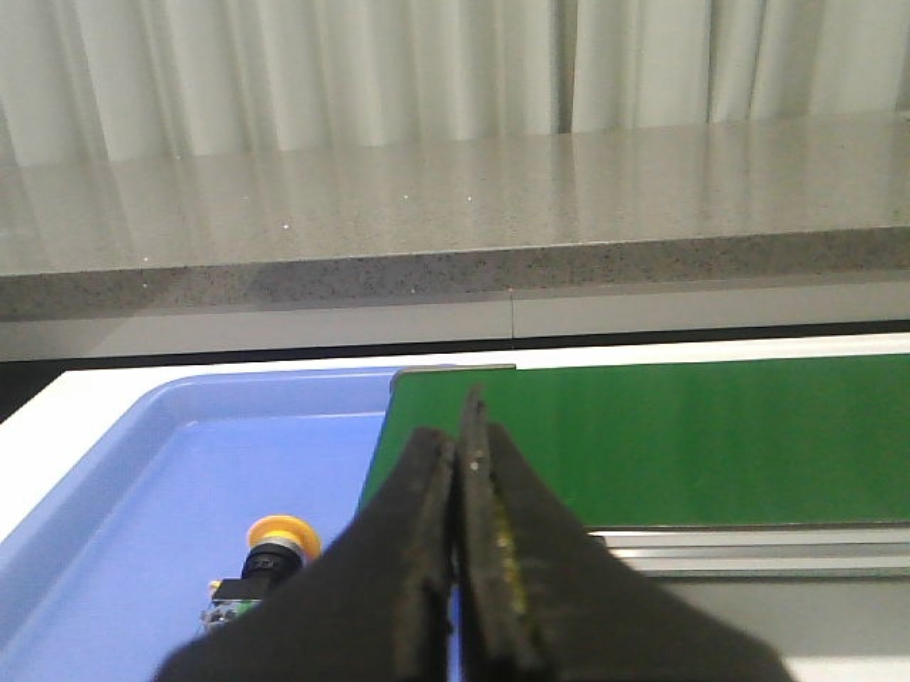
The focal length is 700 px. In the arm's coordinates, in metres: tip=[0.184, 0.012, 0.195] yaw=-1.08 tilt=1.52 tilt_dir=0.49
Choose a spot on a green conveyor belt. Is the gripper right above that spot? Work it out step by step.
Green conveyor belt: pixel (654, 442)
Where the gripper would land: below the picture
Error right in the picture ≈ 0.097 m
Error up in the picture ≈ 0.202 m
Picture right, in the arm's axes = (cos(yaw), sin(yaw)) = (cos(-1.08), sin(-1.08)) = (0.471, -0.882)
Picture up, in the arm's axes = (-sin(yaw), cos(yaw)) = (0.882, 0.471)
Move = error right · picture right + error up · picture up = 0.097 · (0.471, -0.882) + 0.202 · (0.882, 0.471) = (0.224, 0.010) m
New position = tip + move = (0.184, 0.012) + (0.224, 0.010) = (0.408, 0.022) m
Length of the move = √(0.224² + 0.010²) = 0.224 m
Lined up (within 0.02 m)? 0.224 ≥ 0.02, so no
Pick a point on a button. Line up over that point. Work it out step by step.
Button: pixel (270, 547)
Where the gripper would land: below the picture
Error right in the picture ≈ -0.097 m
Error up in the picture ≈ 0.182 m
Picture right, in the arm's axes = (cos(yaw), sin(yaw)) = (cos(-1.08), sin(-1.08)) = (0.471, -0.882)
Picture up, in the arm's axes = (-sin(yaw), cos(yaw)) = (0.882, 0.471)
Move = error right · picture right + error up · picture up = -0.097 · (0.471, -0.882) + 0.182 · (0.882, 0.471) = (0.115, 0.171) m
New position = tip + move = (0.184, 0.012) + (0.115, 0.171) = (0.299, 0.183) m
Length of the move = √(0.115² + 0.171²) = 0.206 m
Already lined up (within 0.02 m)? 0.206 ≥ 0.02, so no
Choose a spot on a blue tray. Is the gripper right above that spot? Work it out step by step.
Blue tray: pixel (155, 469)
Where the gripper would land: below the picture
Error right in the picture ≈ -0.207 m
Error up in the picture ≈ 0.302 m
Picture right, in the arm's axes = (cos(yaw), sin(yaw)) = (cos(-1.08), sin(-1.08)) = (0.471, -0.882)
Picture up, in the arm's axes = (-sin(yaw), cos(yaw)) = (0.882, 0.471)
Move = error right · picture right + error up · picture up = -0.207 · (0.471, -0.882) + 0.302 · (0.882, 0.471) = (0.169, 0.325) m
New position = tip + move = (0.184, 0.012) + (0.169, 0.325) = (0.353, 0.337) m
Length of the move = √(0.169² + 0.325²) = 0.366 m
Lined up (within 0.02 m)? 0.366 ≥ 0.02, so no
